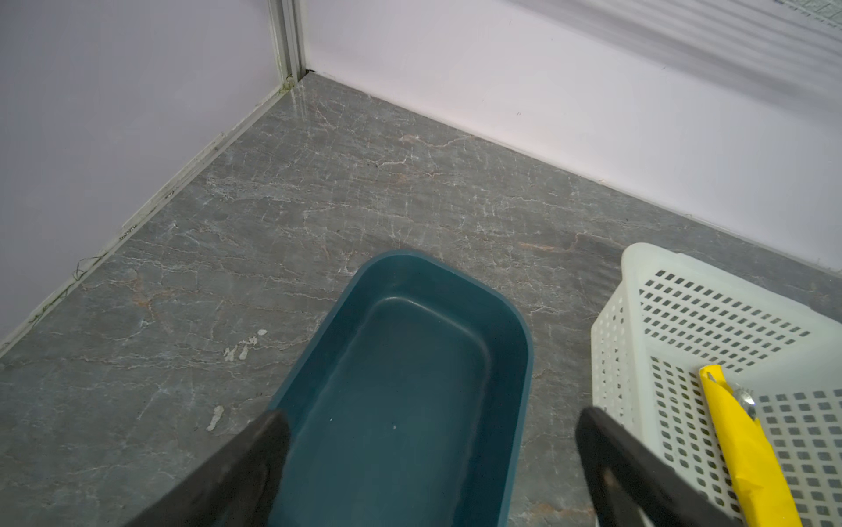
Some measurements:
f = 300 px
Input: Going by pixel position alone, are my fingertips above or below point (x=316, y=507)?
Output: In the photo, the fingertips are above point (x=316, y=507).
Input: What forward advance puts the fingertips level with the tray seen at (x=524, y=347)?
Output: Approx. 13.4 cm.
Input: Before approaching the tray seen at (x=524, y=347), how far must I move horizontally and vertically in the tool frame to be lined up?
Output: Go 8.8 cm right and 9.0 cm down.
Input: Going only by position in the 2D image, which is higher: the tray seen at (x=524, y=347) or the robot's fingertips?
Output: The tray seen at (x=524, y=347) is higher in the 2D image.
